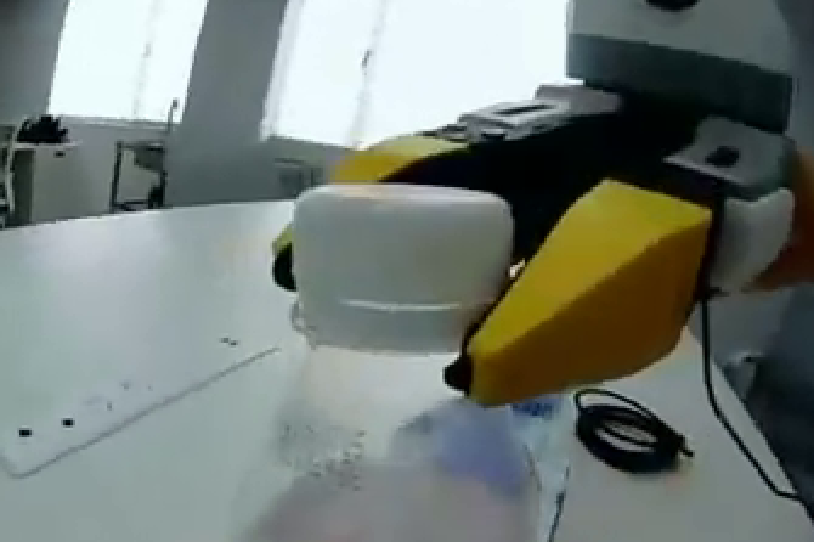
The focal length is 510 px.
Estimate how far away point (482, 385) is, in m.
0.067
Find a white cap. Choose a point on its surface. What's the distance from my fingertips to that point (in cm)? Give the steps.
Where the fingertips would meet: pixel (373, 537), depth: about 12.4 cm
White cap: pixel (399, 261), depth: about 7.0 cm
Ahead = object depth - fingertip depth = 7.0 - 12.4 = -5.4 cm
Right of the fingertips: about 0.5 cm
Down from the fingertips: about -6.1 cm
Distance = sqrt(ahead^2 + right^2 + down^2) = sqrt((-5.4)^2 + 0.5^2 + (-6.1)^2) = 8.2 cm
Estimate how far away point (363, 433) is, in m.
0.076
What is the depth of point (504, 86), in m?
2.232
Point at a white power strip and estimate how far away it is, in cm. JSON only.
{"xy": [25, 448], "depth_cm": 25.9}
